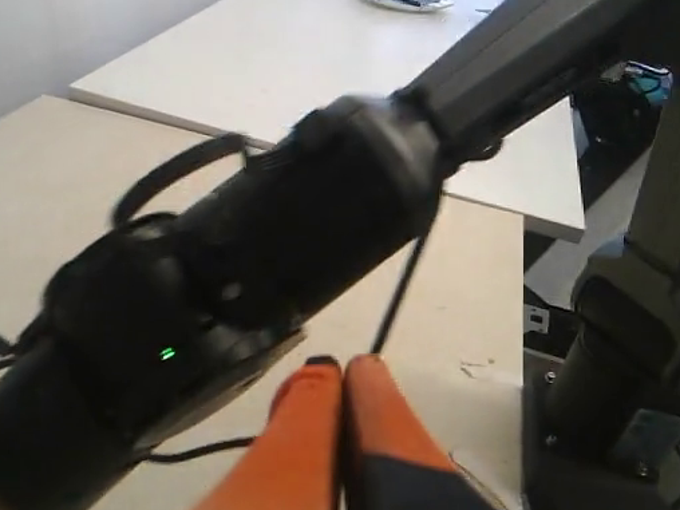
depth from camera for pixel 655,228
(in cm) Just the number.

45.6

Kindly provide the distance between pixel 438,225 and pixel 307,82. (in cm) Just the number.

44.9

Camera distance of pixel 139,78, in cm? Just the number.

105.8

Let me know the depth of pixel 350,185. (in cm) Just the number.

22.3

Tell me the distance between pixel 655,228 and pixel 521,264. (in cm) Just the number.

34.1

